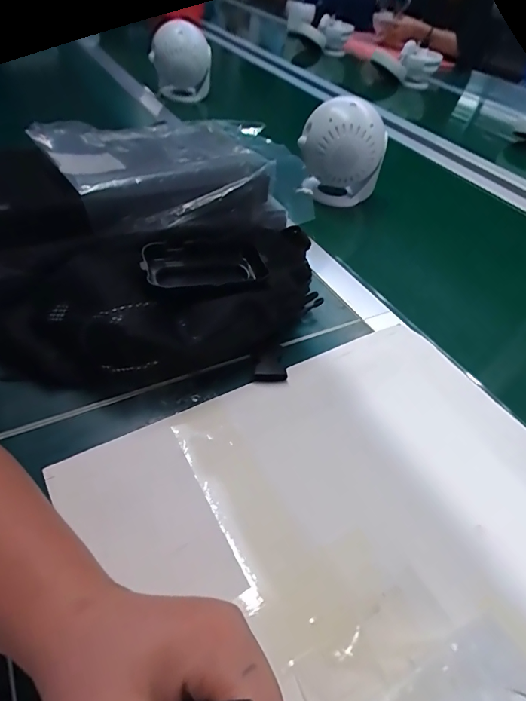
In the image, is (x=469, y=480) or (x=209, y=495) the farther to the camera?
(x=469, y=480)

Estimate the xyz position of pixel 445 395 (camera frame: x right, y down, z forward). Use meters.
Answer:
(0.160, 0.039, 0.367)

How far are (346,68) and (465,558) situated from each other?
1.64 meters

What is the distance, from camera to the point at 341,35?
4.390ft

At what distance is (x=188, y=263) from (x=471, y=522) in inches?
12.25

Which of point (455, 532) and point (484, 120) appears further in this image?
point (484, 120)

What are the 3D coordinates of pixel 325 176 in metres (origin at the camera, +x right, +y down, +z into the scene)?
(0.087, -0.243, 0.584)

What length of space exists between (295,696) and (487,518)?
0.577 feet

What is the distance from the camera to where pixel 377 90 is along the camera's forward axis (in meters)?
1.21

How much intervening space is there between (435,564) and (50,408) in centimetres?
29.4

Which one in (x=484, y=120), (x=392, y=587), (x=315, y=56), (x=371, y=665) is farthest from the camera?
(x=484, y=120)

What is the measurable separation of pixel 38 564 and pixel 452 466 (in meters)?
0.28

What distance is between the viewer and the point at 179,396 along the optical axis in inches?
13.53

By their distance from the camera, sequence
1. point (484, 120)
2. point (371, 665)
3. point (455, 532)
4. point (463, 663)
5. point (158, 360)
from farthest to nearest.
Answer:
point (484, 120) > point (158, 360) > point (455, 532) > point (371, 665) > point (463, 663)

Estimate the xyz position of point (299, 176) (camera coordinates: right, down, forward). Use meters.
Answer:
(0.041, -0.194, 0.467)

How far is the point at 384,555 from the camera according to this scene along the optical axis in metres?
0.28

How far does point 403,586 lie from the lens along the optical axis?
10.32 inches

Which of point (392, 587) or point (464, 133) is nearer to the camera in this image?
point (392, 587)

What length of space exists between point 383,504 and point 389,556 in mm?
37

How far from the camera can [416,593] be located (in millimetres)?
259

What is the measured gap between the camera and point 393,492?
31.0 centimetres

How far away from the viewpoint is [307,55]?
129.3cm

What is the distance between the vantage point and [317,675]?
0.723 ft
